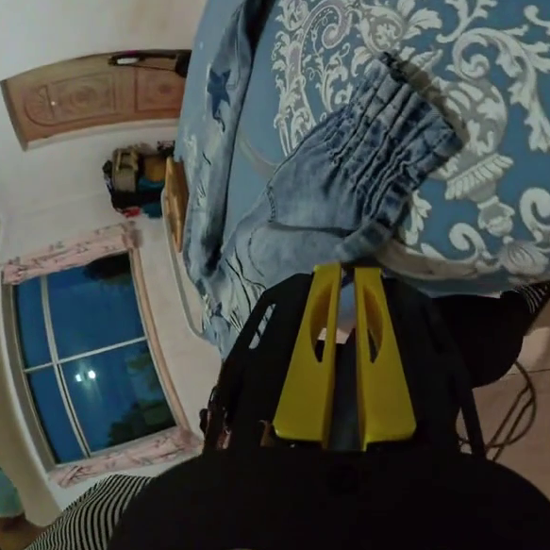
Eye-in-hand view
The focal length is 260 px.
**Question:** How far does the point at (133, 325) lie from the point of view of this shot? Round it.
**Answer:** about 142 in

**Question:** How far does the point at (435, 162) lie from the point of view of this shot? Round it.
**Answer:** about 6 in

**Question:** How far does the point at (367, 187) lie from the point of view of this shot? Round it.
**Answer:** about 8 in

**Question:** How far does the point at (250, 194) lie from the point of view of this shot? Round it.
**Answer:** about 20 in

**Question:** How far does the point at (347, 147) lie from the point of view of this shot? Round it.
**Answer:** about 8 in

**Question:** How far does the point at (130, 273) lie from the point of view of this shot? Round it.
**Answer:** about 148 in

